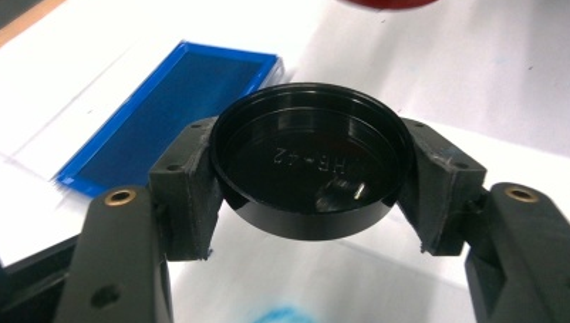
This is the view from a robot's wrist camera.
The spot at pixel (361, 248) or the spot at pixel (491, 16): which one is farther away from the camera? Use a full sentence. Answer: Measured from the camera, the farther of the spot at pixel (361, 248) and the spot at pixel (491, 16) is the spot at pixel (491, 16).
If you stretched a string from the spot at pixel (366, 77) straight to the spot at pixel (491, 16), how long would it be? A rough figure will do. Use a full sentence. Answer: The estimated distance from the spot at pixel (491, 16) to the spot at pixel (366, 77) is 11 cm.
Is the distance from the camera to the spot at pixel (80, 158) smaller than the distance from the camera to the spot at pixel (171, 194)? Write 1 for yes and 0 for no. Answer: 0
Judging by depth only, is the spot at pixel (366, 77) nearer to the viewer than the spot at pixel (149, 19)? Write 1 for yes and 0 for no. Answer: 1
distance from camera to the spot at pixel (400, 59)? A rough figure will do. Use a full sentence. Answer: The camera sees the spot at pixel (400, 59) at a depth of 21 cm.
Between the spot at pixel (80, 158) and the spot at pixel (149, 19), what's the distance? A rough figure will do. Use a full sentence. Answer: The 3D distance between the spot at pixel (80, 158) and the spot at pixel (149, 19) comes to 18 cm.
